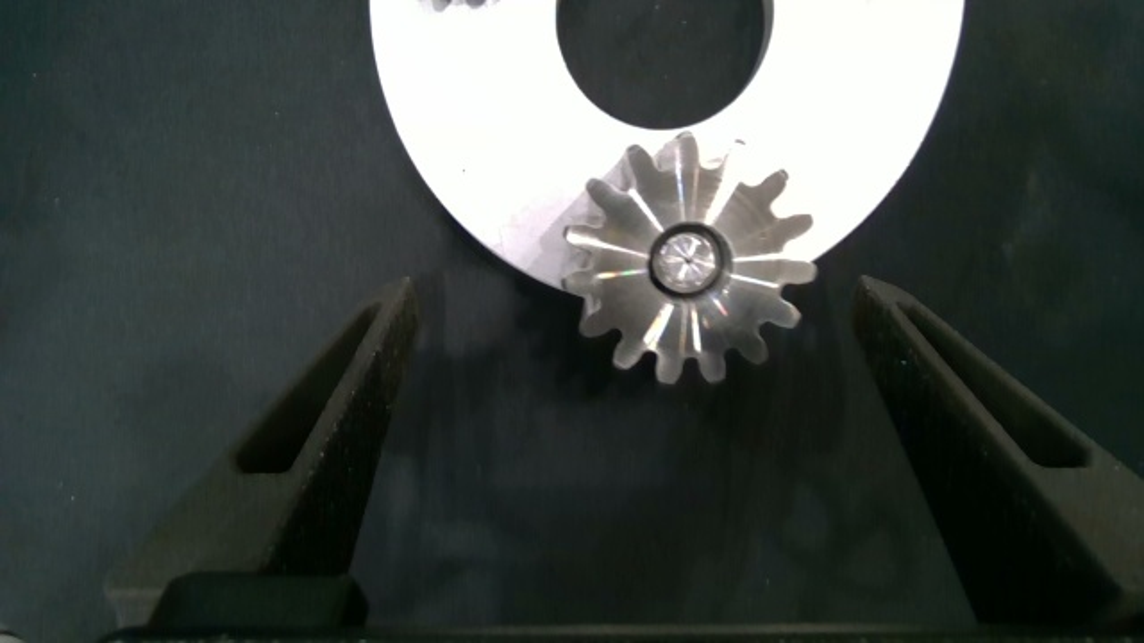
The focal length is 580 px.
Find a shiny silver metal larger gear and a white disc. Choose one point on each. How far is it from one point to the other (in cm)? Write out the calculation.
Shiny silver metal larger gear: pixel (681, 279), depth ~ 11.3 cm
White disc: pixel (510, 140), depth ~ 13.9 cm
Offset across the image ~ 5.1 cm
Depth offset = 13.9 - 11.3 = 2.6 cm
Total distance = sqrt(offset across the image**2 + depth offset**2) = sqrt(5.1**2 + 2.6**2) = 5.7 cm
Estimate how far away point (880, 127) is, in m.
0.135
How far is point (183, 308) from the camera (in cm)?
15.5
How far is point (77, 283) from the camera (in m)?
0.154
